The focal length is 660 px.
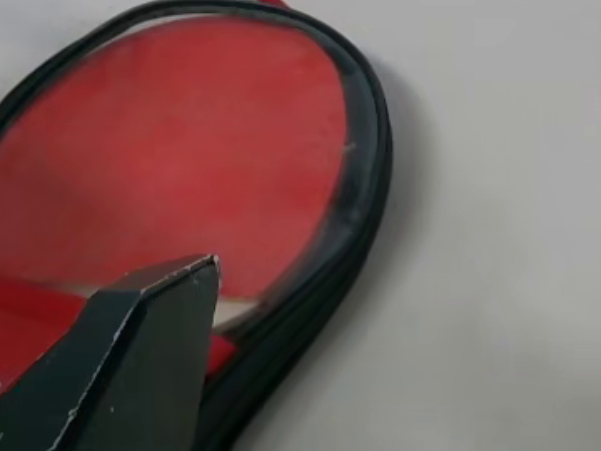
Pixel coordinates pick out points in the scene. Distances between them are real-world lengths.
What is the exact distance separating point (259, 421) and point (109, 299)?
0.145m

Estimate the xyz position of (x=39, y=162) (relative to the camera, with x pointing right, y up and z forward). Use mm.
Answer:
(-107, 26, 278)

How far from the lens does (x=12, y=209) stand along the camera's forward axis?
10.61 inches

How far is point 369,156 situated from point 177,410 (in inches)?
6.54

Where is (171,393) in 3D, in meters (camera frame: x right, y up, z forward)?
(-0.016, -0.020, 0.082)

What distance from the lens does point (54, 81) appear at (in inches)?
11.95

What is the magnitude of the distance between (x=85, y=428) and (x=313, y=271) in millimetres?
157

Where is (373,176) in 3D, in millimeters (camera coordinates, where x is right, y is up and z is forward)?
(27, 18, 234)

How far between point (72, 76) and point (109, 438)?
0.262m

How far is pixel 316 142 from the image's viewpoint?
9.62 inches

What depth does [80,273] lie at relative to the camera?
0.247m

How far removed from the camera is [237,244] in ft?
0.754

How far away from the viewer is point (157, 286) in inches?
3.23

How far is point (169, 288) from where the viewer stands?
0.272 ft

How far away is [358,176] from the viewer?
23.4 centimetres

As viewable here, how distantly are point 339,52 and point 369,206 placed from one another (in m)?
0.077

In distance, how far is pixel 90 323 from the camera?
0.245 feet
